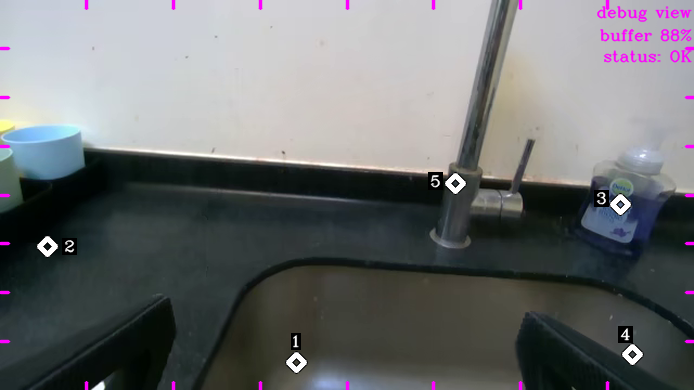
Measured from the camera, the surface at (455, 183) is 40.3 centimeters away.
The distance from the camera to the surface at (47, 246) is 38.1 centimeters.
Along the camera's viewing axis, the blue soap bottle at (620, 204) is 42.3 centimeters out.
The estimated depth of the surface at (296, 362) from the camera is 37.2 centimeters.
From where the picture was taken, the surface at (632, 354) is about 36.3 centimeters away.
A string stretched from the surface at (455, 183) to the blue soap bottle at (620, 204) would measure 20.9 centimeters.
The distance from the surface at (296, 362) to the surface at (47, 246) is 29.8 centimeters.
